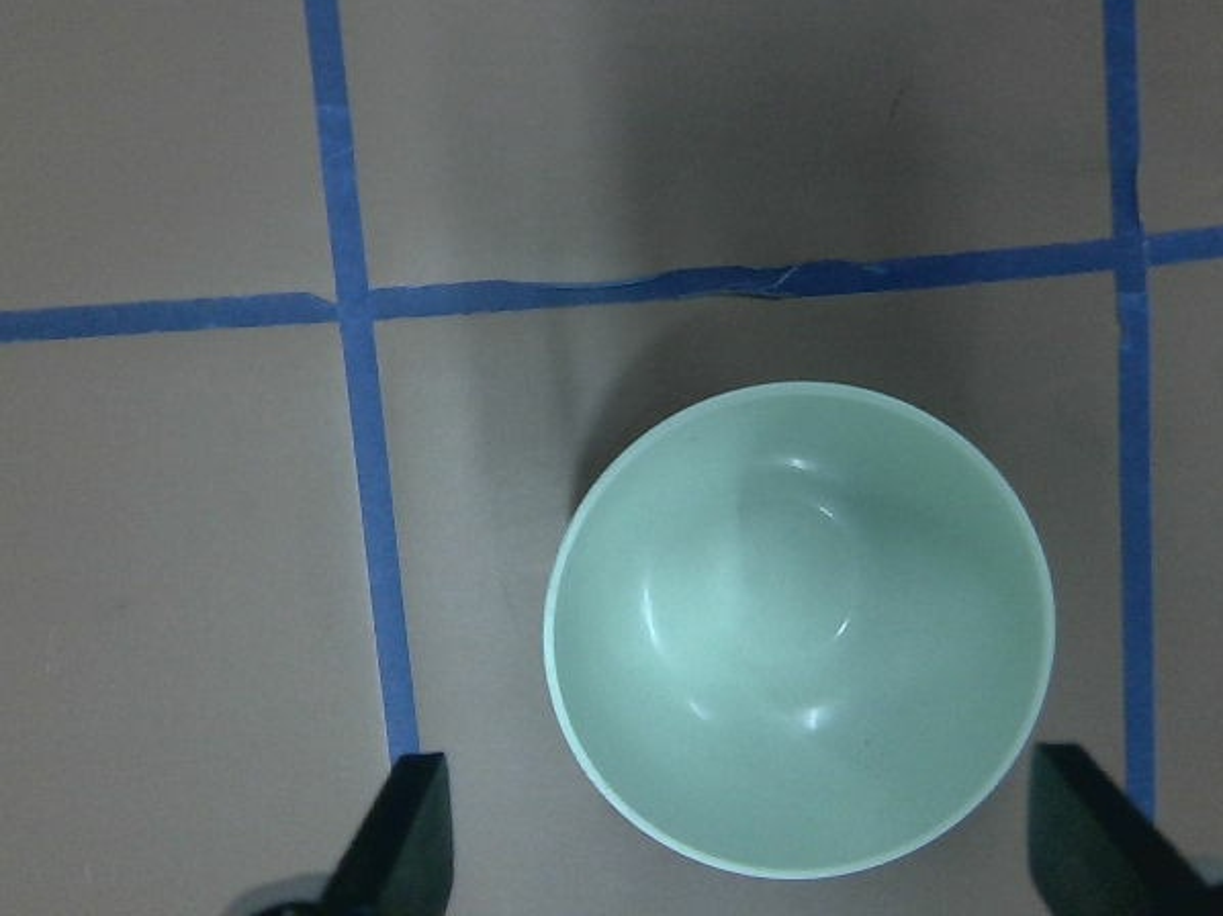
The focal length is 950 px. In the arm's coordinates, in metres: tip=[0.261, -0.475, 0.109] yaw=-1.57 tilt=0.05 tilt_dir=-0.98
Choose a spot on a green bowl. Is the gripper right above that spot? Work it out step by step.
Green bowl: at (802, 604)
Where the gripper would land: (684, 578)
Gap right in the image ≈ 0.038 m
Gap up in the image ≈ -0.011 m
Image right, in the arm's axes = (cos(yaw), sin(yaw)) = (cos(-1.57), sin(-1.57)) = (0.001, -1.000)
Image up, in the arm's axes = (-sin(yaw), cos(yaw)) = (1.000, 0.001)
Move = gap right · image right + gap up · image up = 0.038 · (0.001, -1.000) + (-0.011) · (1.000, 0.001) = (-0.011, -0.038) m
Goal = tip + move = (0.261, -0.475) + (-0.011, -0.038) = (0.250, -0.513) m
Length of the move = √((-0.011)² + (-0.038)²) = 0.040 m
Lined up (within 0.02 m)? 0.040 ≥ 0.02, so no
